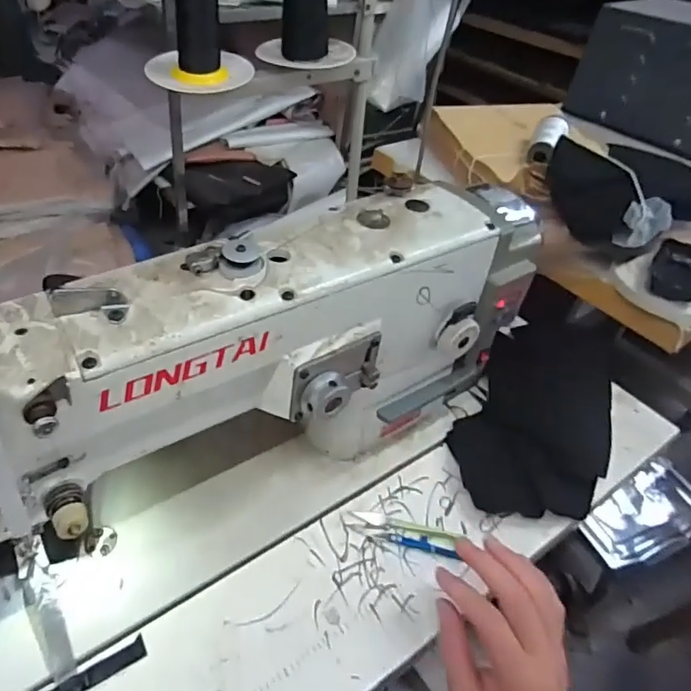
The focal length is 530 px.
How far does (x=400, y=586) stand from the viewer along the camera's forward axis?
1.537ft

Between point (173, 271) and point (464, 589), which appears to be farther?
point (464, 589)

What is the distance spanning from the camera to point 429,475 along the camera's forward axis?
54.3 centimetres

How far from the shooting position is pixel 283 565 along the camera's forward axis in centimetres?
46.1

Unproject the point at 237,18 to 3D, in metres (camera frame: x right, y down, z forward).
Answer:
(-0.271, -0.812, 1.188)

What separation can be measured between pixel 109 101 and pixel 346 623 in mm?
1766

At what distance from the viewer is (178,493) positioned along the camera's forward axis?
487 mm

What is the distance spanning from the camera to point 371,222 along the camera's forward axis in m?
0.417

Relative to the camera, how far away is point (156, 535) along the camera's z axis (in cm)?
45.7

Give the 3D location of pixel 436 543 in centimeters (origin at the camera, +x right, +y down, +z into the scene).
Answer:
(6.9, 15.9, 49.1)

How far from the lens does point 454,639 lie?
41.4cm

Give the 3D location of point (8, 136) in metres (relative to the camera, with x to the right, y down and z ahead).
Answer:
(-1.041, -0.643, 1.433)

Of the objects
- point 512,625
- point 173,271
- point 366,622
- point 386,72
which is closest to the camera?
point 173,271

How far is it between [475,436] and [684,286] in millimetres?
291

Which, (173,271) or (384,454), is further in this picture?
(384,454)

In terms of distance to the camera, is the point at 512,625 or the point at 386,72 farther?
the point at 386,72

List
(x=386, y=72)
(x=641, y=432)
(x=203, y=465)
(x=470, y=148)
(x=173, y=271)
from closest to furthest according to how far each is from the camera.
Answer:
(x=173, y=271) → (x=203, y=465) → (x=641, y=432) → (x=470, y=148) → (x=386, y=72)

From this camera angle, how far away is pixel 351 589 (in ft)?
1.510

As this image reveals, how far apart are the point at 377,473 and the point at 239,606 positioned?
0.169 meters

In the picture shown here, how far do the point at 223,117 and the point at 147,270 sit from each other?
1.222m

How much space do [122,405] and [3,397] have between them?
0.067 metres

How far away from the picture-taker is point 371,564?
476mm

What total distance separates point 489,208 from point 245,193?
3.624ft
